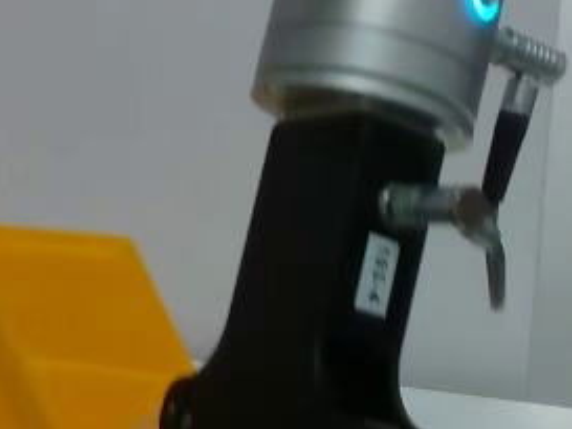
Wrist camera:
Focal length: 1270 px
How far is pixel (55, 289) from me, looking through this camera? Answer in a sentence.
From the viewpoint of this photo, pixel (55, 289) is 57.9 centimetres away.
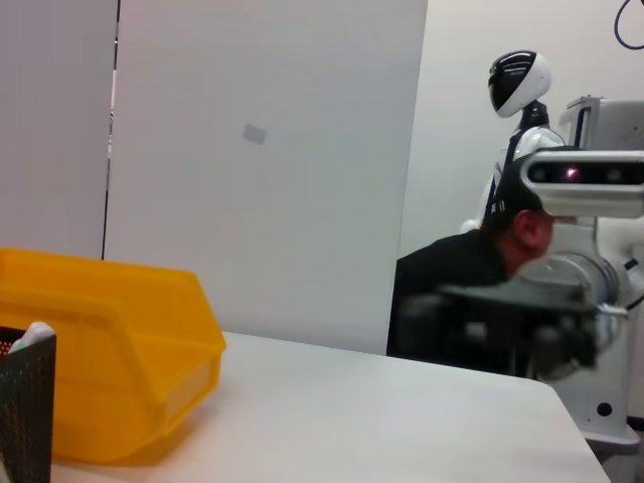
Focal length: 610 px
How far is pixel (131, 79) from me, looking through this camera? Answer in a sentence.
From the viewpoint of this photo, pixel (131, 79) is 82.6 centimetres away.
